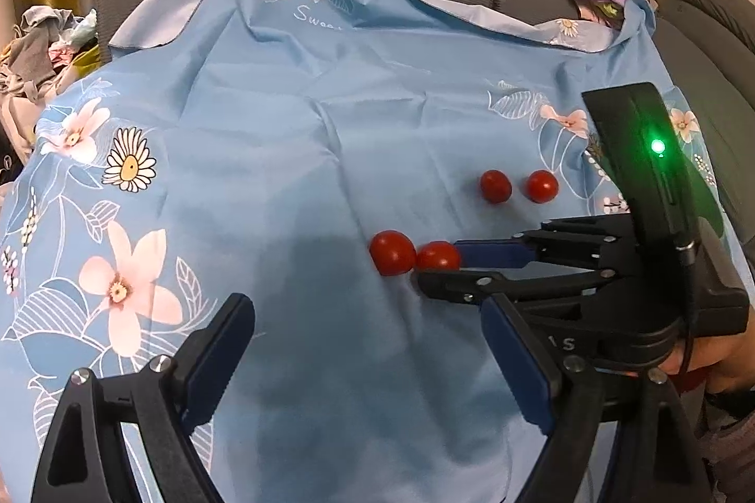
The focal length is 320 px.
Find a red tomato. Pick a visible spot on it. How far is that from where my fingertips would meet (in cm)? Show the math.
Where the fingertips would meet: pixel (372, 294), depth: about 13.1 cm
Red tomato: pixel (390, 248), depth: about 19.4 cm
Forward = object depth - fingertip depth = 19.4 - 13.1 = 6.3 cm
Right of the fingertips: about 1.1 cm
Down from the fingertips: about -1.2 cm
Distance = sqrt(forward^2 + right^2 + down^2) = sqrt(6.3^2 + 1.1^2 + (-1.2)^2) = 6.5 cm
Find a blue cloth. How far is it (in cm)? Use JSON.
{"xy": [317, 109], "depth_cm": 25.1}
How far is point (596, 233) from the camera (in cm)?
16.0
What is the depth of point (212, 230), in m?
0.195
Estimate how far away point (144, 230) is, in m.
0.180
